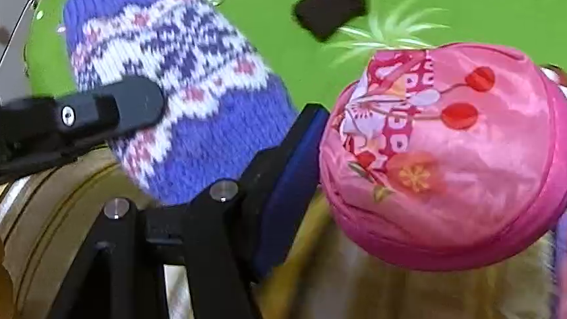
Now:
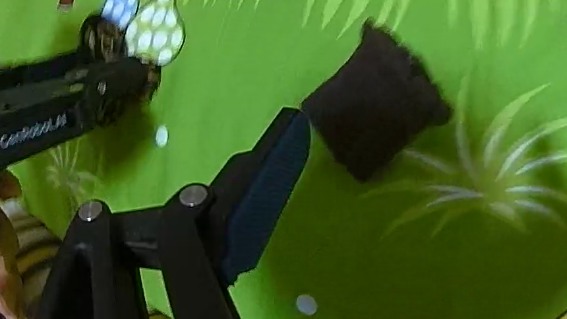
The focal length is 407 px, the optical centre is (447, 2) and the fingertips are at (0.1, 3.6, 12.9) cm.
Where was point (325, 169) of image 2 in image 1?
[300, 39]
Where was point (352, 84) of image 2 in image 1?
out of view
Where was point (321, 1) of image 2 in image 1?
out of view
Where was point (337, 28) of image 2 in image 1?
out of view
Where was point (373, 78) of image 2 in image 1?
out of view
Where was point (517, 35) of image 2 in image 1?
out of view
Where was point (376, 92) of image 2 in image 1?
out of view
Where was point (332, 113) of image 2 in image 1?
[307, 13]
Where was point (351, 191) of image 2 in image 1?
[313, 47]
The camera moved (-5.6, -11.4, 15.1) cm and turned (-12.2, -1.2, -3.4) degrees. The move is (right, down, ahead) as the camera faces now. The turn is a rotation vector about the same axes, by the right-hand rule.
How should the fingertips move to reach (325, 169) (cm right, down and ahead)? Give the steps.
In image 1: (300, 39)
Lens distortion: large, but it mostly cancels out here
Corrected for the turn = (300, 39) rotated by (12.2, 1.2, 3.4) degrees = (309, -56)
Parallax in y = -56 − 169 = -225 px
Pixels from centre = -56 − 2 = -58 px
Depth = (focal length × move down − pixels from centre × move ahead) / parallax = (407 × (-11.4) − (-58) × 15.1) / (-225) = (-4639.8 − (-875.8)) / (-225) = -3764 / (-225) = 16.7 cm
Right of the camera ≈ -5.5 cm
Down from the camera ≈ 7.6 cm
Offset = (right, down, depth) − fingertips = (-5.5, 7.6, 16.7) − (0.1, 3.6, 12.9) = (-5.6, 4.0, 3.8) cm
Is that point where the fingertips would close? no
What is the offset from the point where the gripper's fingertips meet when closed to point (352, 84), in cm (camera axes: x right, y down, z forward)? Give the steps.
In image 1: out of view, so can't triangulate
Depth by eye ≈ 15.7 cm
Right of the camera ≈ -3.8 cm
Down from the camera ≈ 3.3 cm
Offset = (right, down, depth) − fingertips = (-3.8, 3.3, 15.7) − (0.1, 3.6, 12.9) = (-3.9, -0.3, 2.8) cm
Is that point where the fingertips would close? no
